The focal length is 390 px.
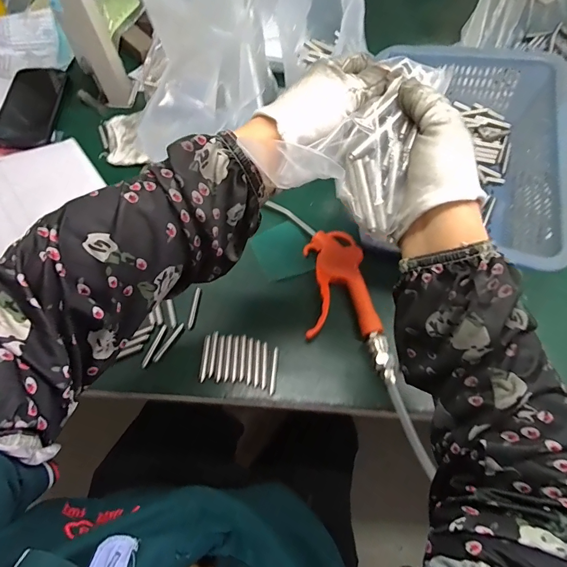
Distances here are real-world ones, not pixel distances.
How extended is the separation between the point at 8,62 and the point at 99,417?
632 millimetres

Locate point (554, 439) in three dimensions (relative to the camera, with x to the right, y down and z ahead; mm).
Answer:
(158, 91, 226)

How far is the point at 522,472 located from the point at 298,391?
219 mm

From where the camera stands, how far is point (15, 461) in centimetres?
20.4

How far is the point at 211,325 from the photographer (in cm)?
45.1

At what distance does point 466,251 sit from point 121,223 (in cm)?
20.9

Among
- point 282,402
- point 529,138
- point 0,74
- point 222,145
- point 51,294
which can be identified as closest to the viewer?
point 51,294

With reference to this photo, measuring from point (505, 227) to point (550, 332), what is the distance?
15.5 centimetres

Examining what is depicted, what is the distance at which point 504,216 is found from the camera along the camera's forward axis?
0.483 meters

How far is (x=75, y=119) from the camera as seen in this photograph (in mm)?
607

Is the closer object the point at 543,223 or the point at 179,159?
the point at 179,159

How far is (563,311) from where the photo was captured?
0.495m

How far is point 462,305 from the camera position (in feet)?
0.778

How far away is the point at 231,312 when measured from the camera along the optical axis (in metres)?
0.457

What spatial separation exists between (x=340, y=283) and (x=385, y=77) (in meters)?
0.228

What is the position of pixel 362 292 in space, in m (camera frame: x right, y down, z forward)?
(0.089, 0.010, 0.437)

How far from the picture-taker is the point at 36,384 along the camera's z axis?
0.719 feet

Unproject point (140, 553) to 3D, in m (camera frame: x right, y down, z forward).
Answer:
(-0.077, 0.146, 0.210)

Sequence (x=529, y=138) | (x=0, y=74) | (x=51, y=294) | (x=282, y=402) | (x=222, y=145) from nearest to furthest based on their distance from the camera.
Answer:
(x=51, y=294), (x=222, y=145), (x=282, y=402), (x=529, y=138), (x=0, y=74)

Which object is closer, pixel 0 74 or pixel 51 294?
pixel 51 294

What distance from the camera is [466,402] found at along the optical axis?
244 mm

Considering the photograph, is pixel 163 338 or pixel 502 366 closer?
pixel 502 366

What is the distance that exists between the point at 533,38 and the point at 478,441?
0.746 meters
